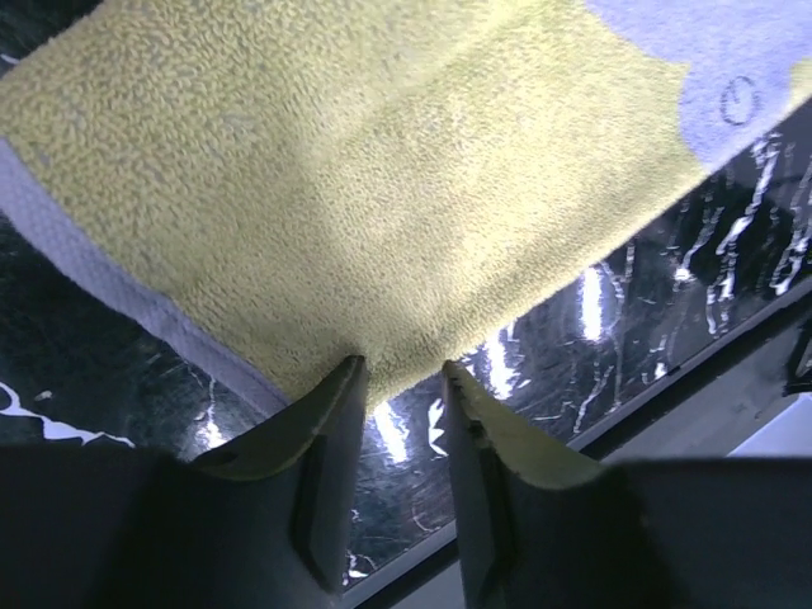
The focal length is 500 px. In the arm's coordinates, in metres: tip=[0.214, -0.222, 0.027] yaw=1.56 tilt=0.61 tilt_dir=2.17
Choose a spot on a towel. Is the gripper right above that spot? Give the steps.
Towel: pixel (297, 184)
Spot straight below the gripper: (394, 365)
Gap right in the image ≈ -0.023 m
Gap up in the image ≈ 0.058 m
Image right, in the arm's axes = (cos(yaw), sin(yaw)) = (cos(1.56), sin(1.56)) = (0.011, 1.000)
Image up, in the arm's axes = (-sin(yaw), cos(yaw)) = (-1.000, 0.011)
Move = gap right × image right + gap up × image up = -0.023 × (0.011, 1.000) + 0.058 × (-1.000, 0.011) = (-0.058, -0.022) m
New position = tip + move = (0.214, -0.222) + (-0.058, -0.022) = (0.156, -0.244) m
Length of the move = √((-0.058)² + (-0.022)²) = 0.062 m
Lined up (within 0.02 m)? 0.062 ≥ 0.02, so no
